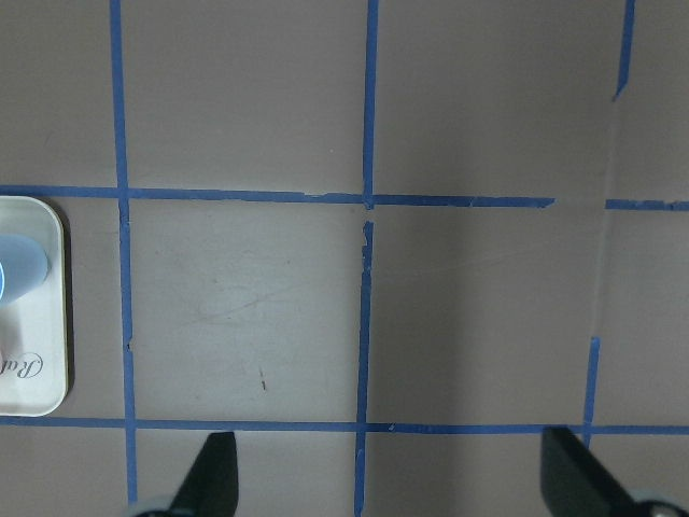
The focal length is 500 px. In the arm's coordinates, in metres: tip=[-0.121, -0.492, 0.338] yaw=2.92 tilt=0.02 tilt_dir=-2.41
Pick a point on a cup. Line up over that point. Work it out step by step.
Cup: pixel (23, 255)
Spot straight below the gripper: (358, 284)
Error right in the image ≈ -0.303 m
Error up in the image ≈ 0.040 m
Image right, in the arm's axes = (cos(yaw), sin(yaw)) = (cos(2.92), sin(2.92)) = (-0.976, 0.220)
Image up, in the arm's axes = (-sin(yaw), cos(yaw)) = (-0.220, -0.976)
Move = error right × image right + error up × image up = -0.303 × (-0.976, 0.220) + 0.040 × (-0.220, -0.976) = (0.287, -0.106) m
New position = tip + move = (-0.121, -0.492) + (0.287, -0.106) = (0.166, -0.598) m
Length of the move = √(0.287² + (-0.106)²) = 0.306 m
Lined up to begin with (within 0.02 m)? 0.306 ≥ 0.02, so no
